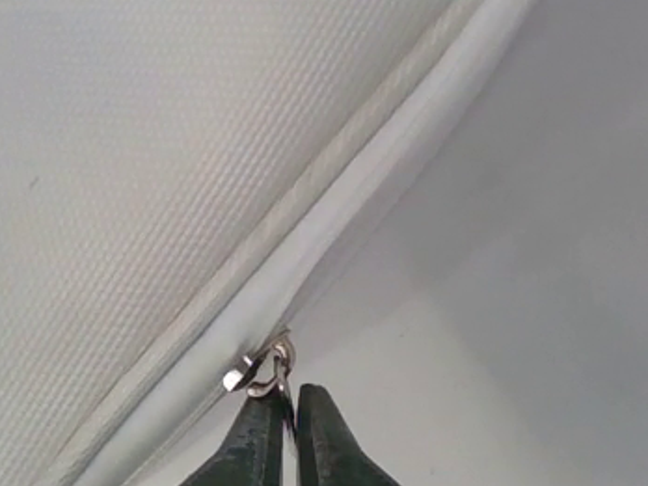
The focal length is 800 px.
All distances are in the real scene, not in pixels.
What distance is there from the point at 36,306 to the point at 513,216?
0.423 ft

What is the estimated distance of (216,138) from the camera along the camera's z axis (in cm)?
20.8

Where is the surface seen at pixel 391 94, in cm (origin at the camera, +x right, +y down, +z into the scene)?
(1.7, -3.7, 20.6)

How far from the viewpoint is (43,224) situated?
21.5cm

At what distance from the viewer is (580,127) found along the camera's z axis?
215 mm

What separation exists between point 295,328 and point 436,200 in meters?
0.051

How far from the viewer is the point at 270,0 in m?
0.209

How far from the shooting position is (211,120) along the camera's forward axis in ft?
0.686

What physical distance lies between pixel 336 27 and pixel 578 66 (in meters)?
0.065

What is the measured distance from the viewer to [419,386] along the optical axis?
213 mm

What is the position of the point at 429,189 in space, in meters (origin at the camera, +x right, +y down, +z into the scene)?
(0.028, -0.014, 0.217)

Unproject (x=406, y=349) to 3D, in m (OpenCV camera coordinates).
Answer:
(0.022, 0.029, 0.214)

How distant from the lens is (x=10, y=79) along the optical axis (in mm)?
219

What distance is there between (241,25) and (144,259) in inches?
2.57

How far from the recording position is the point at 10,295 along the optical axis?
0.700 ft

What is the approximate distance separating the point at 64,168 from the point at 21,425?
69 millimetres

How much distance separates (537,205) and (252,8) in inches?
3.55

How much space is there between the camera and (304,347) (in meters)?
0.216
